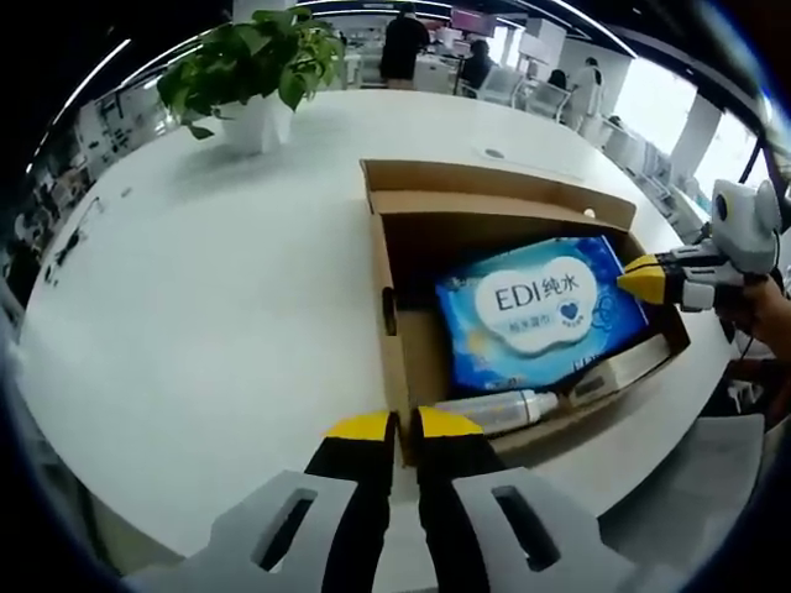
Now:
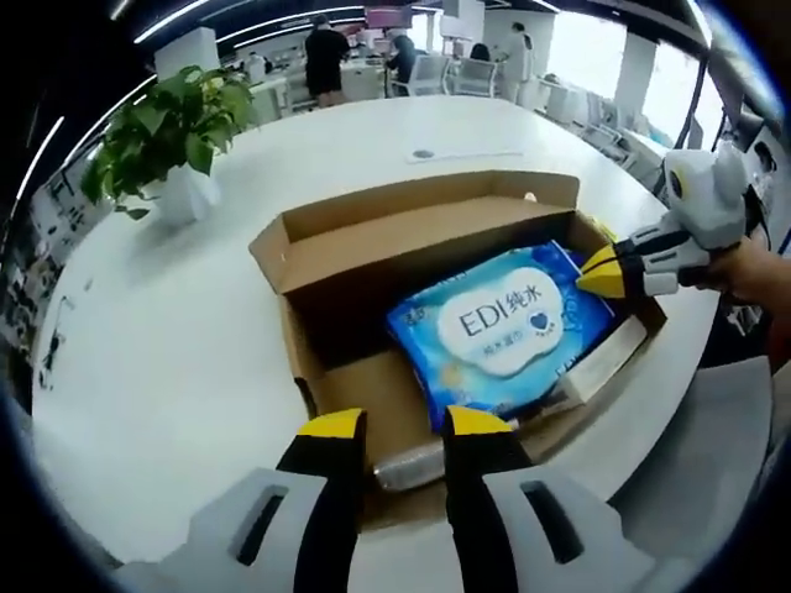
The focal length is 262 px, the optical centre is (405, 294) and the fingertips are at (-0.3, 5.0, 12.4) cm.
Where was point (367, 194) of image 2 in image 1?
[451, 167]
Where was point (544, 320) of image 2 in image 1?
[574, 311]
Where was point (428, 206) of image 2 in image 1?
[499, 196]
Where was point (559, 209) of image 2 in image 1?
[613, 226]
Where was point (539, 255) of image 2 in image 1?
[585, 246]
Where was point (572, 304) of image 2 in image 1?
[608, 302]
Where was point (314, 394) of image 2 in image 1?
[394, 309]
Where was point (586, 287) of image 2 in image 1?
[626, 286]
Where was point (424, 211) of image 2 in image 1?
[496, 198]
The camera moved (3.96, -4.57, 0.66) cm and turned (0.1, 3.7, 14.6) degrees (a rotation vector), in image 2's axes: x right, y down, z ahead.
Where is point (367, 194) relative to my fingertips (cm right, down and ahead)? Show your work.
Match in image 1: (451, 167)
Lens distortion: too large to triangulate
Estimated depth: about 29.8 cm
Right of the camera: about -4.5 cm
Down from the camera: about -12.1 cm
From the fingertips = (right, down, depth) - fingertips = (-4.5, -12.1, 29.8) - (-0.3, 5.0, 12.4) = (-4.2, -17.1, 17.4) cm
Would the fingertips close on that exact spot? no
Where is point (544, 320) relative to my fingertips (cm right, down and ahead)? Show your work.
Match in image 1: (574, 311)
Lens distortion: too large to triangulate
Estimated depth: about 18.5 cm
Right of the camera: about 11.0 cm
Down from the camera: about 2.1 cm
From the fingertips = (right, down, depth) - fingertips = (11.0, 2.1, 18.5) - (-0.3, 5.0, 12.4) = (11.3, -2.9, 6.1) cm
Would the fingertips close on that exact spot? no
